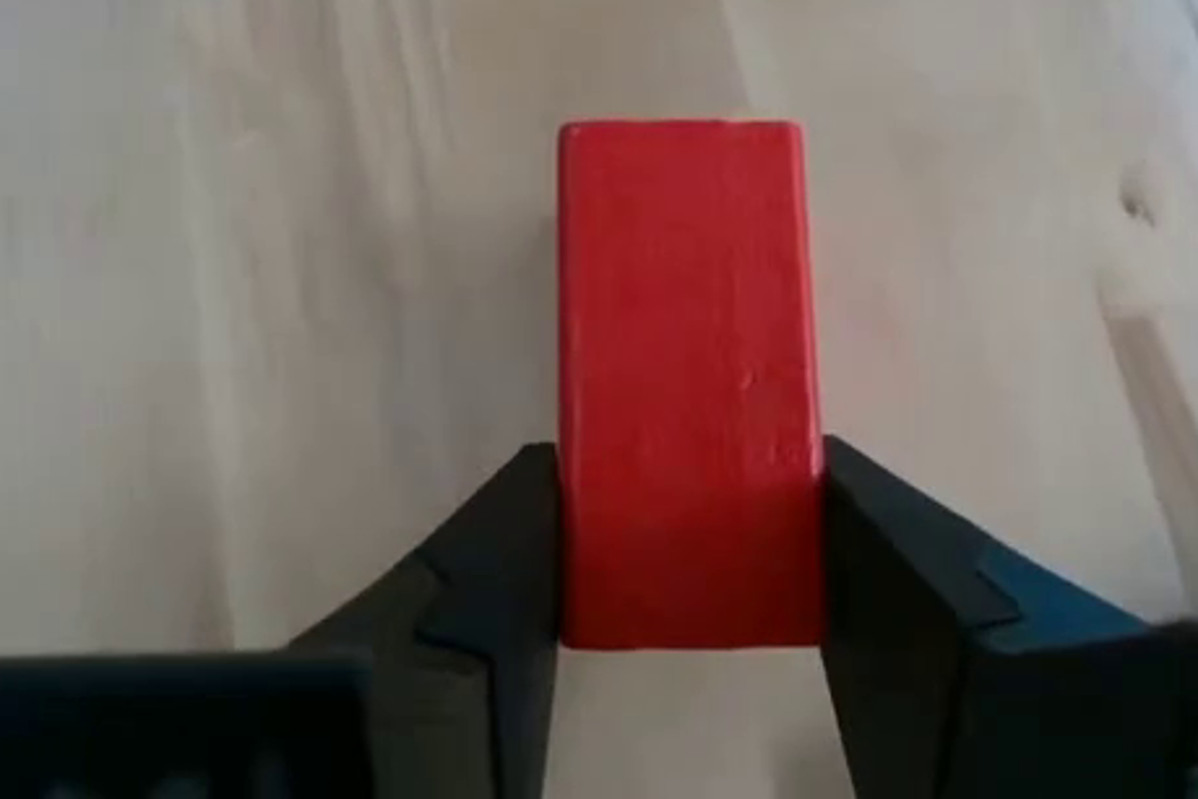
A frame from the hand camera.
The red block is roughly 28 mm across.
At its longest, the red block measures roughly 59 mm.
